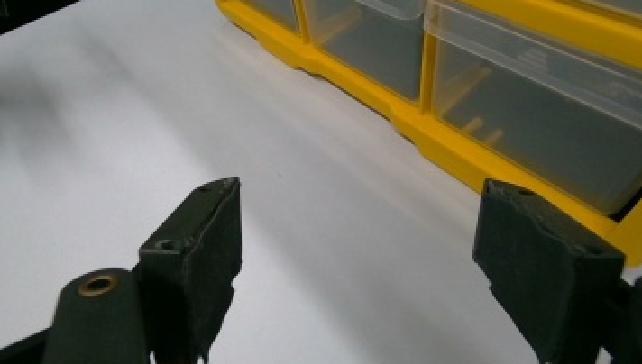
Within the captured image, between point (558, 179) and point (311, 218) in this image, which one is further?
point (311, 218)

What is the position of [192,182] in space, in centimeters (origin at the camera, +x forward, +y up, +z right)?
(27.8, -0.1, -9.1)

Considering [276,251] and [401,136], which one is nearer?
[276,251]

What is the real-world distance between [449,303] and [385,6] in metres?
0.158

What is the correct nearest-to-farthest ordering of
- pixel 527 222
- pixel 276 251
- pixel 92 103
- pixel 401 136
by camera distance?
pixel 527 222 < pixel 276 251 < pixel 401 136 < pixel 92 103

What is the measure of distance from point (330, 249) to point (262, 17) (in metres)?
0.234

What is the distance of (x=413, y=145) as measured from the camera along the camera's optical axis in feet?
0.879

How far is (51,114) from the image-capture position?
355 mm

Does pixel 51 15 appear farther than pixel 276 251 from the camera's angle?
Yes

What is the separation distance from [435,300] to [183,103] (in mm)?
255

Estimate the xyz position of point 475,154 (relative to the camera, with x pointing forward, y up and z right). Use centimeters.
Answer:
(22.7, 1.6, 8.9)

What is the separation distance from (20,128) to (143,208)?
0.178 m

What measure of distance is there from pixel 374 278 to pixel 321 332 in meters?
0.040

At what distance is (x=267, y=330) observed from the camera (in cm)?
20.7

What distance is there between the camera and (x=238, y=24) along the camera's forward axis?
0.376 m

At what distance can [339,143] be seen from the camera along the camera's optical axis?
279 millimetres

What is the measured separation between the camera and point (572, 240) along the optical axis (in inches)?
2.76

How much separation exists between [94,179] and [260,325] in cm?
18.2

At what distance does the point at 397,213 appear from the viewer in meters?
0.237

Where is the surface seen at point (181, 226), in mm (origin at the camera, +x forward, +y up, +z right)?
(75, -8, -27)

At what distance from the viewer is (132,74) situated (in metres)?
0.374

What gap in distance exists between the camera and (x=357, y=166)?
0.263m

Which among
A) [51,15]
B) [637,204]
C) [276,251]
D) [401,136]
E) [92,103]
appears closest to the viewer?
[637,204]
